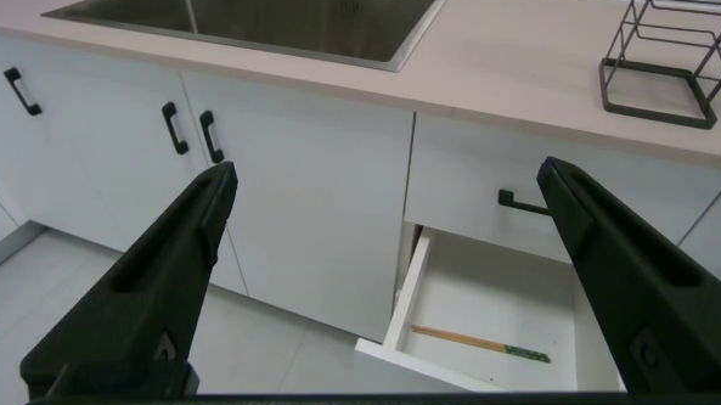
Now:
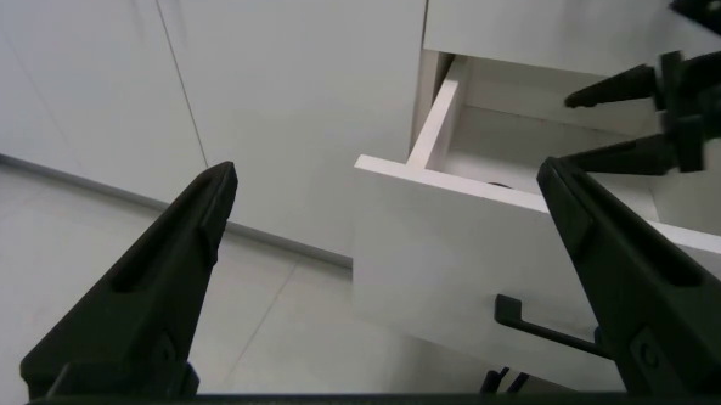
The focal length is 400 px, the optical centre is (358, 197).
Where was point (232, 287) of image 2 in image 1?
[256, 350]
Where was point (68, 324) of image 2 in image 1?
on the gripper
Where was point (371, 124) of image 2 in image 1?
[367, 256]
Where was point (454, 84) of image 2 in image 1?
[426, 243]
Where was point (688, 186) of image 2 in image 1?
[589, 318]
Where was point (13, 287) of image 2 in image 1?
hidden
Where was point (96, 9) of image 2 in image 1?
[158, 160]
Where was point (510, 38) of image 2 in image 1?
[464, 224]
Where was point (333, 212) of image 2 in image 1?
[337, 302]
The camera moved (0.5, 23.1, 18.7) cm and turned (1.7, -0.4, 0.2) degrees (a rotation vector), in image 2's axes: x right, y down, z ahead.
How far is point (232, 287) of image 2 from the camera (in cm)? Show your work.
Same point in image 1: (256, 350)
Lens distortion: small
Corrected for the turn = (256, 350) rotated by (-1.7, 0.4, -0.2) degrees = (258, 364)
Parallax in y = 364 - 287 = 77 px
Pixels from centre = 364 - 197 = 167 px
Depth = (focal length * move down - pixels from centre * move ahead) / parallax = (400 * 23.1 - 167 * 18.7) / 77 = (9240 - 3122.9) / 77 = 6117.1 / 77 = 79.4 cm
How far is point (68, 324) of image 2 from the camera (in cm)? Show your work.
Same point in image 1: it moves with the camera, so can't triangulate
Depth by eye ~ 7.0 cm
